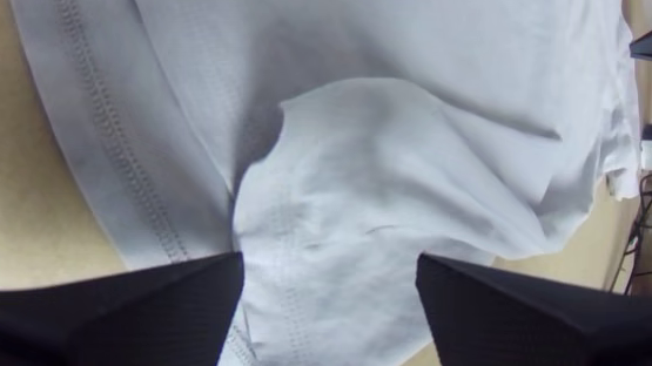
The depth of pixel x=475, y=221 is 178 millimetres.
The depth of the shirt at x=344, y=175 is 140 millimetres.
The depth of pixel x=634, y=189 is 390 millimetres.
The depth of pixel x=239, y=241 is 127 millimetres.
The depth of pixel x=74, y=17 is 90 millimetres.
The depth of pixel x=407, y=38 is 166 millimetres.
